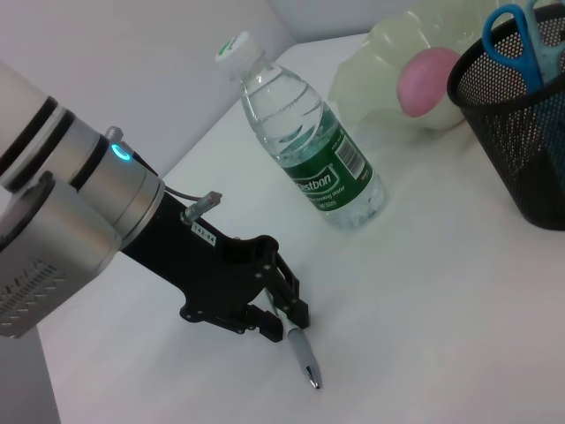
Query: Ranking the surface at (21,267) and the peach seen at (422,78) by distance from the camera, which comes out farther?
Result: The peach seen at (422,78), by depth.
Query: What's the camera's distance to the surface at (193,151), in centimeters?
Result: 86.3cm, roughly.
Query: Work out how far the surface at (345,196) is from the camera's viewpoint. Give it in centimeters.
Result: 42.6cm, roughly.
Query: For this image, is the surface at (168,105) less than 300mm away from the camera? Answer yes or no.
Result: No
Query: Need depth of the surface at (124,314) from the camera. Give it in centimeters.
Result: 61.2cm or so.
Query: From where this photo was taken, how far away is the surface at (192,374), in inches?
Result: Somewhere near 17.8in.
